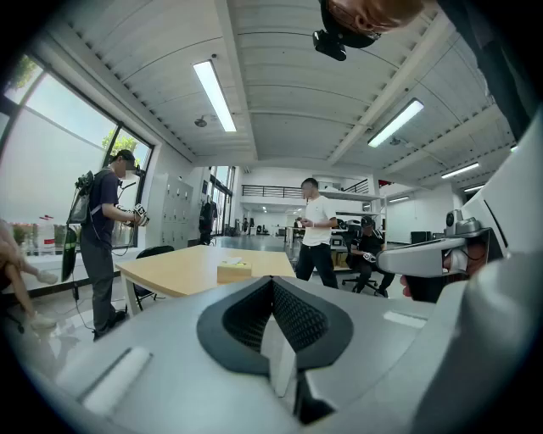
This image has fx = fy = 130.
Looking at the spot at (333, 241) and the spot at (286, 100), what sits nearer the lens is the spot at (286, 100).
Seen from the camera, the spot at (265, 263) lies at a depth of 0.93 metres.
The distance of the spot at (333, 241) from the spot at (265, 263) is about 2.22 metres.
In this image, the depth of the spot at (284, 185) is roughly 5.06 metres.
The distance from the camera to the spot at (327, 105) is 1.45 metres.
